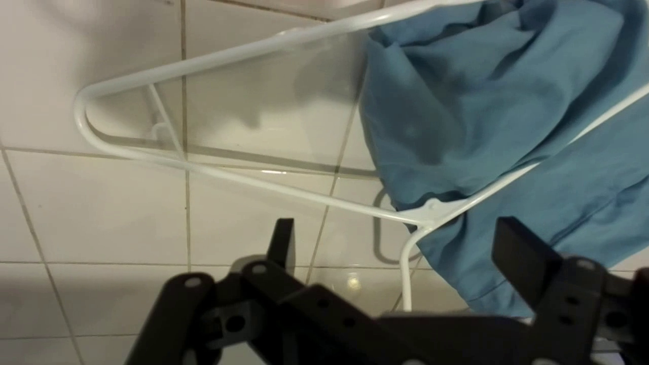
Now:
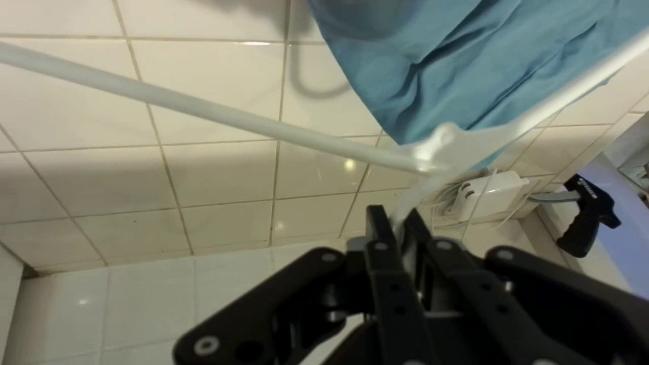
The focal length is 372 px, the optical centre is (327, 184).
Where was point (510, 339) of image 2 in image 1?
on the gripper
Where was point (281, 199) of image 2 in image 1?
hidden
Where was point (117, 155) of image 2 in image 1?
[141, 271]
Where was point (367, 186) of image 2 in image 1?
hidden
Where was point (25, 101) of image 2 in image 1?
[66, 212]
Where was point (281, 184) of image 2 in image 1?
hidden
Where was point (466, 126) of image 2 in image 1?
hidden
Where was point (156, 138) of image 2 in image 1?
[187, 256]
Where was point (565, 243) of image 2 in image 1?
out of view
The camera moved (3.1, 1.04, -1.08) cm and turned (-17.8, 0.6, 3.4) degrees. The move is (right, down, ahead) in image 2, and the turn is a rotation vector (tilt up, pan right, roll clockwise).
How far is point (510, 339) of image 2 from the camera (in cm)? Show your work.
Same point in image 1: it moves with the camera, so can't triangulate
Estimated depth ≈ 7.7 cm
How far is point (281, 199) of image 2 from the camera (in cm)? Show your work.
Same point in image 1: hidden, so can't triangulate
Estimated depth ≈ 47.5 cm
